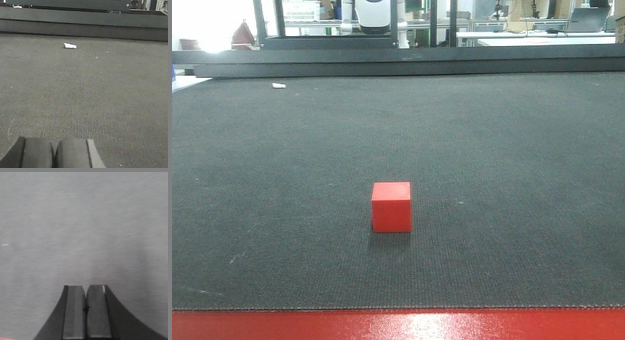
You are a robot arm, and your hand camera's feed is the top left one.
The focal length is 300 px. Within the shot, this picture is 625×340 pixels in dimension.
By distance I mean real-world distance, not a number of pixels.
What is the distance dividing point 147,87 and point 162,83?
0.047 m

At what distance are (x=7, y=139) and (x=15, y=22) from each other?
63.6 cm

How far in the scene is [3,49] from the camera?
79.5 cm

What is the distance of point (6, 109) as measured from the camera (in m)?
0.461

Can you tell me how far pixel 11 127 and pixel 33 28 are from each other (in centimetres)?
59.4

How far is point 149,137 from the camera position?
0.419 metres

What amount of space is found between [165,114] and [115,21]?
52.3 cm

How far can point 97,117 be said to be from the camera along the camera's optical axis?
0.465m

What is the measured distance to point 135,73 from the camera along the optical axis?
0.673 m

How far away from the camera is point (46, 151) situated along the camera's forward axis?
101mm

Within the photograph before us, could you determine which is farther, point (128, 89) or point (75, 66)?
point (75, 66)

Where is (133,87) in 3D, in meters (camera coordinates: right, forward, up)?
(0.094, 0.598, -0.006)

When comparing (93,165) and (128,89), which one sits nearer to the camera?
(93,165)

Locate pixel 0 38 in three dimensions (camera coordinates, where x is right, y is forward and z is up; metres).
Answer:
(-0.248, 0.892, 0.137)

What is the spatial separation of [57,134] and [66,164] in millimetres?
314

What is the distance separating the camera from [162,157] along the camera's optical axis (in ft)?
1.240

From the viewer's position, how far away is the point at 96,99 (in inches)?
20.74

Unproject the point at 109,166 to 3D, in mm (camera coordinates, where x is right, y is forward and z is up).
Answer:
(29, 348, -93)

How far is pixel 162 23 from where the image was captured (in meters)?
0.964

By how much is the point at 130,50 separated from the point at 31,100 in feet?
1.414

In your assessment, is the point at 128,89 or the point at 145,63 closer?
the point at 128,89

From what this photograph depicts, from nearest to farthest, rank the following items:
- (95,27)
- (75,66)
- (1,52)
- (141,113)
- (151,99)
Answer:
(141,113), (151,99), (75,66), (1,52), (95,27)

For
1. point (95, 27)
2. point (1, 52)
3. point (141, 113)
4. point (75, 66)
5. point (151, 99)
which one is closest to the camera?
point (141, 113)
